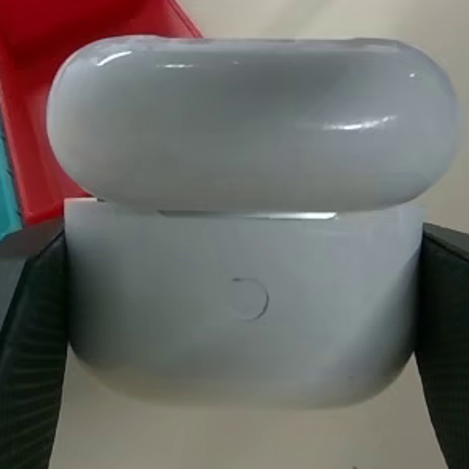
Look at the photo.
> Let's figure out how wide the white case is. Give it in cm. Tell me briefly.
Maybe 2.5 centimetres.
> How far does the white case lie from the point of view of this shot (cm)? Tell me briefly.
Looks like 8.4 centimetres.
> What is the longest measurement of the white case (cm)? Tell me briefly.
Roughly 4.8 centimetres at its longest.
